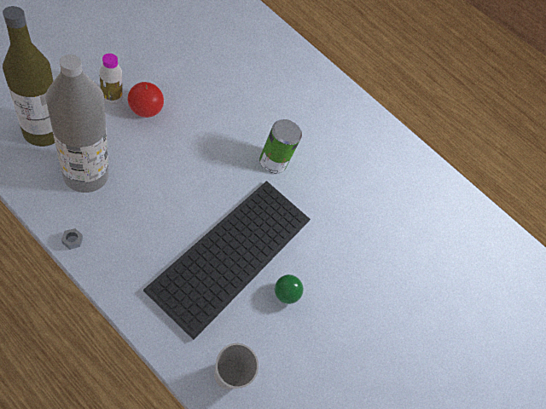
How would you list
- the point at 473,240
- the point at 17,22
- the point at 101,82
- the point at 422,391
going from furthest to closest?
the point at 473,240, the point at 101,82, the point at 422,391, the point at 17,22

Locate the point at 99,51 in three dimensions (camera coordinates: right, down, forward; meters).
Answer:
(-0.412, -0.363, 1.130)

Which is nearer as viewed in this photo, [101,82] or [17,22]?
[17,22]

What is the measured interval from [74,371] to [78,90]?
115.2 cm

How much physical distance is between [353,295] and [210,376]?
33.6 cm

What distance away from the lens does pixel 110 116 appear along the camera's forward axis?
105.0cm

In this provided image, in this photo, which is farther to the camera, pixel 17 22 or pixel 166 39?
pixel 166 39

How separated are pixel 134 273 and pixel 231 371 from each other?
255 mm

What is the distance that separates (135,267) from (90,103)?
31.5cm

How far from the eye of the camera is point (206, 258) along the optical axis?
0.927m

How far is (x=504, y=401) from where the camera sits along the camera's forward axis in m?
0.961

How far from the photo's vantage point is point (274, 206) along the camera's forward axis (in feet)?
3.364

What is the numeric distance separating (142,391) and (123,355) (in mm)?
137

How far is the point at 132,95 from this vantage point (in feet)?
3.345

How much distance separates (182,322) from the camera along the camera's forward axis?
2.818ft

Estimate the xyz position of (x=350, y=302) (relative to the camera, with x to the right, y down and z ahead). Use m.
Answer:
(0.159, 0.202, 0.980)

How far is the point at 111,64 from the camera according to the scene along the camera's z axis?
97.2 cm

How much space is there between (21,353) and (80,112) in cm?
113.5

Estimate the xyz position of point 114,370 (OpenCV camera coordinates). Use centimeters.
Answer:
(-52.8, 55.4, 159.1)

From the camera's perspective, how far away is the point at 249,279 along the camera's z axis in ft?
3.061

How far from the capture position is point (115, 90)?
1031mm

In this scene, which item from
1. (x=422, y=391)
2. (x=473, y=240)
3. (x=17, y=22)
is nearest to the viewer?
(x=17, y=22)
